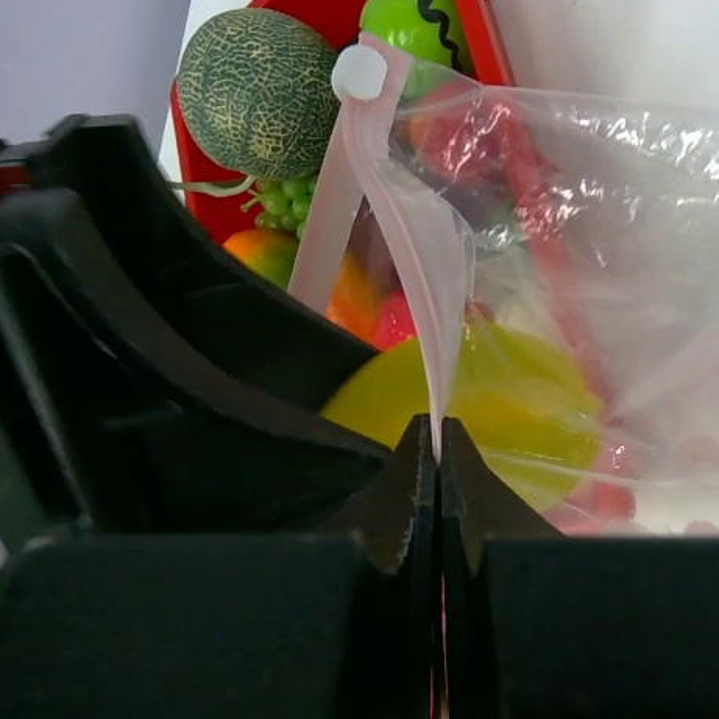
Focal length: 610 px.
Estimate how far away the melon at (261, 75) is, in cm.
39.8
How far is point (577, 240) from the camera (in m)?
0.355
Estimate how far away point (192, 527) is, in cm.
12.8
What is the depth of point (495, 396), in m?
0.182
